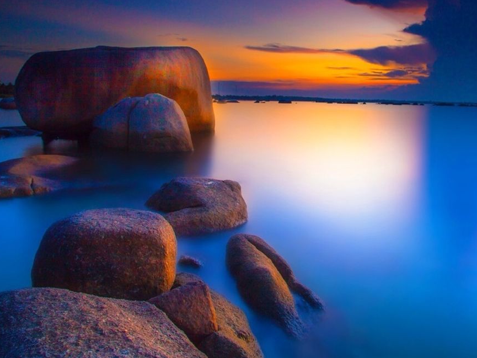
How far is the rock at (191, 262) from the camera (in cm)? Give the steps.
Opposite edges: (178, 259), (201, 265)
True span ≈ 27.4 cm
Apparent span = √((201 − 178)² + (265 − 259)²) = 24 px
Focal length ≈ 400 px
Depth = focal length × true span ÷ apparent span = 400 × 27.4 ÷ 24 = 456.7 cm
